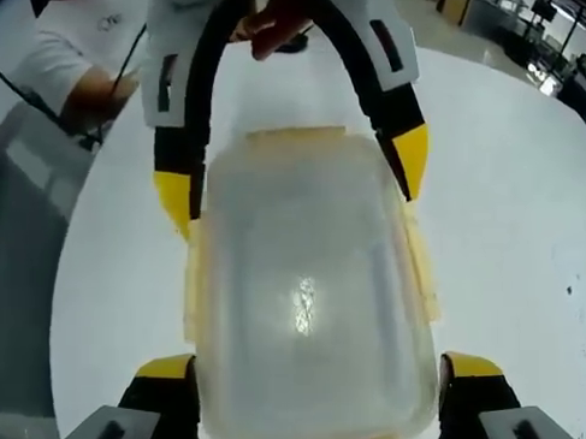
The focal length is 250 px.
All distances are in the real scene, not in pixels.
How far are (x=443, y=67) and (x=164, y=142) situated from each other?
18.82 inches

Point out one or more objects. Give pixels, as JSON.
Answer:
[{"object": "white shirt", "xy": [80, 55]}]

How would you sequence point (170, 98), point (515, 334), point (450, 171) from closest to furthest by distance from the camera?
point (170, 98) < point (515, 334) < point (450, 171)

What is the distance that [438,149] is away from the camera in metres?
0.24

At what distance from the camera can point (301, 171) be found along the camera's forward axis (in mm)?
182

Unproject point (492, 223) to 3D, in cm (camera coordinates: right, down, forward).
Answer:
(19.7, 0.0, 19.7)

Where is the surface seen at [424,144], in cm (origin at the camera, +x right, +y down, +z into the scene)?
(6.5, -3.9, 11.3)

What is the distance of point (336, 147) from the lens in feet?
0.60

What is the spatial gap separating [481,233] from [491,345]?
105 mm

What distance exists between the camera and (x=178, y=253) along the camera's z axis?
20.0 cm

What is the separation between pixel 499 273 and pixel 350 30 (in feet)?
0.74

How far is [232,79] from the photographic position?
1.052 feet

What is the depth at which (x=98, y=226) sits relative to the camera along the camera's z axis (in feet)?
0.72

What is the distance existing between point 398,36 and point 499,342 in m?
0.23

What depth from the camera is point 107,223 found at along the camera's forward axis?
0.724 ft

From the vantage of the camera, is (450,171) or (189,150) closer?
(189,150)

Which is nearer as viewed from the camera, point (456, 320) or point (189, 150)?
point (189, 150)

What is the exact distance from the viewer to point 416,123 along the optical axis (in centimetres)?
10.6
